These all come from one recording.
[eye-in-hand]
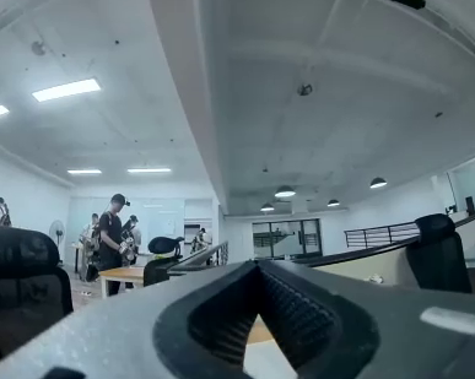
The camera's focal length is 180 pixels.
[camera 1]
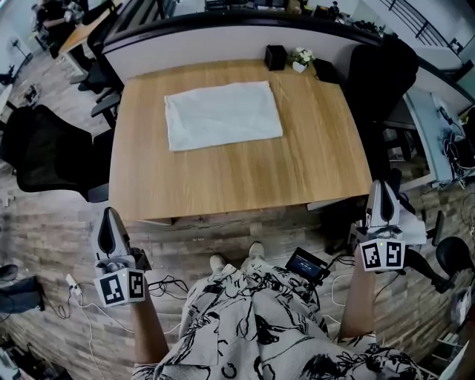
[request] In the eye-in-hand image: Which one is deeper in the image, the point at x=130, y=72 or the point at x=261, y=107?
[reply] The point at x=261, y=107
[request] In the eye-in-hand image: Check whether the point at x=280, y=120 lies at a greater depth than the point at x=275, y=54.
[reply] Yep
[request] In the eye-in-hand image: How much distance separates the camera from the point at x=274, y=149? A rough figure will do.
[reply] Approx. 5.0 m
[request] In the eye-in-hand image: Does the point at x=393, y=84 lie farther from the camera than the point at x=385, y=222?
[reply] Nope
